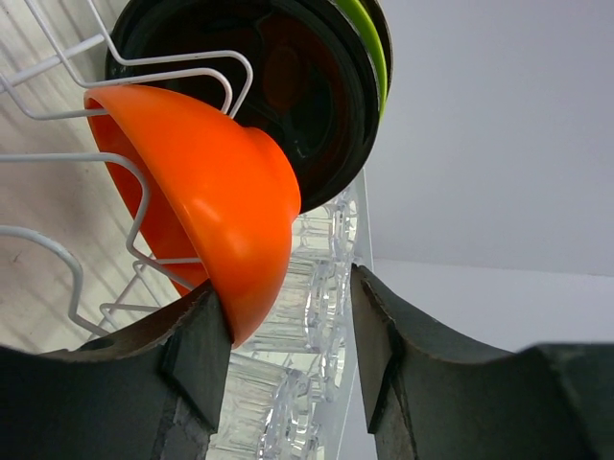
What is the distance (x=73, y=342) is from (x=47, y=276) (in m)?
0.040

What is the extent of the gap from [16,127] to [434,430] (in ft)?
0.653

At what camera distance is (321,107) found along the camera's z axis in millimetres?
191

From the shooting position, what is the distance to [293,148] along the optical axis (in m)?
0.212

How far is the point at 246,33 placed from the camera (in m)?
0.166

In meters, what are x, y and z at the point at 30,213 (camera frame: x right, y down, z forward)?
(-0.131, -0.009, 0.171)

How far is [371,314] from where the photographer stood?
0.343 feet

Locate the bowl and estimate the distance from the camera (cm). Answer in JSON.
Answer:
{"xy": [210, 181], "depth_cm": 10.4}

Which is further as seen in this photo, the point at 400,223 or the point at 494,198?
the point at 400,223

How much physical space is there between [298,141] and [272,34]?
58 millimetres

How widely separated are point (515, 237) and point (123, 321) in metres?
0.766

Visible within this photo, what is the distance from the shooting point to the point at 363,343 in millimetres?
117

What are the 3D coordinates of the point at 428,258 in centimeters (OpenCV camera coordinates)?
(27.4, 6.0, 88.9)

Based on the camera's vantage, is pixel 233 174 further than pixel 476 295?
No

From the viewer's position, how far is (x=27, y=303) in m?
0.173

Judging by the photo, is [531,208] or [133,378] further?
[531,208]

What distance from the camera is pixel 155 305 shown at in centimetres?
25.5

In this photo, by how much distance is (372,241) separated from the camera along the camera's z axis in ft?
2.933
